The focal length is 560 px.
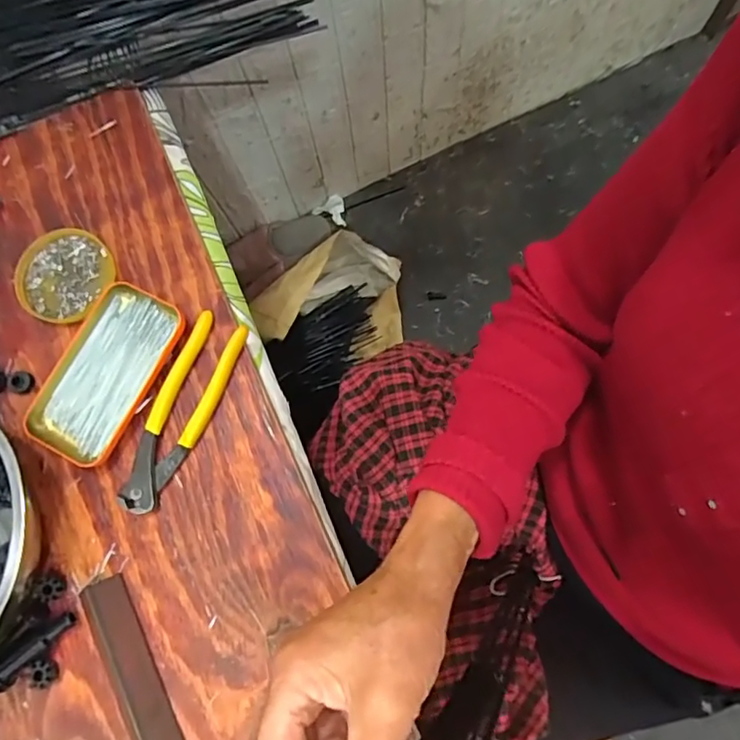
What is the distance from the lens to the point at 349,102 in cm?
107.3

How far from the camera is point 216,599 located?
0.420m

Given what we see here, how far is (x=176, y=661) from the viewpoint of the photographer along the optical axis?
41.2cm

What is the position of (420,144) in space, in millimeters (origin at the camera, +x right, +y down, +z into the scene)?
(119, -532, 1315)

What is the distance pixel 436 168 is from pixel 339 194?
252 mm

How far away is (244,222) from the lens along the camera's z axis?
1.253 meters

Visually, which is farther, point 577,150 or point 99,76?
point 577,150

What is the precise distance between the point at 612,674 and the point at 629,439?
0.365m

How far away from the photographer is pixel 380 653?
25.5cm

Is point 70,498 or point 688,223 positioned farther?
point 70,498

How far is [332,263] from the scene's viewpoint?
46.63 inches

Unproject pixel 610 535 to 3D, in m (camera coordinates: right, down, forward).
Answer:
(0.173, 0.119, 0.409)

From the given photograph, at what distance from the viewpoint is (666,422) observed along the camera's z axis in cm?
26.8

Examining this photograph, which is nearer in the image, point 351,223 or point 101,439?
point 101,439

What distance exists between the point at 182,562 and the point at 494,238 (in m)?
1.088

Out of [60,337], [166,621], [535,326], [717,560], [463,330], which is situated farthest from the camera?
[463,330]

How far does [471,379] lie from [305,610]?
0.215 m

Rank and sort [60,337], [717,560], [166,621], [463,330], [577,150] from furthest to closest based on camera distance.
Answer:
[577,150] → [463,330] → [60,337] → [166,621] → [717,560]

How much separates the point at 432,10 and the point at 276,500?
917 mm

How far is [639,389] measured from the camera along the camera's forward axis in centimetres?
27.9

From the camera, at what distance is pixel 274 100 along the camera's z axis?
0.971 m

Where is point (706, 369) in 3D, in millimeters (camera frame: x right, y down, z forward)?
(140, 0, 235)

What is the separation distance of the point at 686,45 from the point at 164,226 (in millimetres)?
1568
